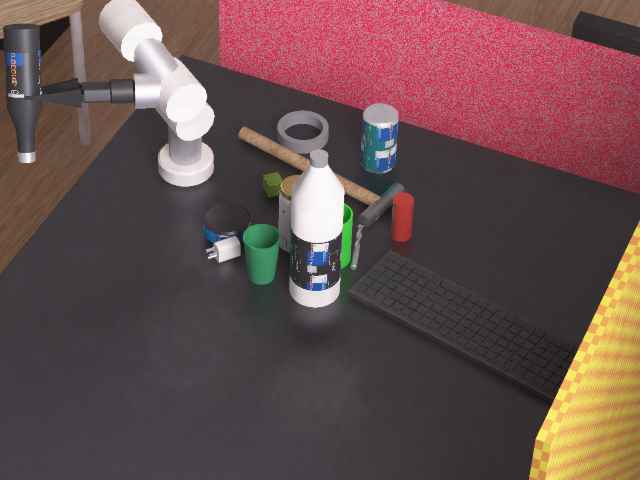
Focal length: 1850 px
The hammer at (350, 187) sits 339 cm from the camera.
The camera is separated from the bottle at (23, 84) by 309 cm.
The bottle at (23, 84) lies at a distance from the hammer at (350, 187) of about 65 cm.
